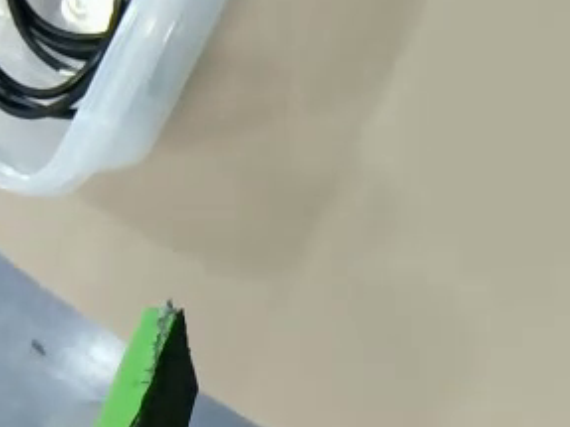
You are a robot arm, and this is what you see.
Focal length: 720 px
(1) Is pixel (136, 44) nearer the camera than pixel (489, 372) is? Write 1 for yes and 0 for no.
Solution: 1
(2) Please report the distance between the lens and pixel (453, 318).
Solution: 0.392 metres
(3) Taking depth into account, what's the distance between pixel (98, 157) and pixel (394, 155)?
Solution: 0.162 metres
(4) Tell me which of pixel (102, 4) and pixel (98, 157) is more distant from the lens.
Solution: pixel (102, 4)
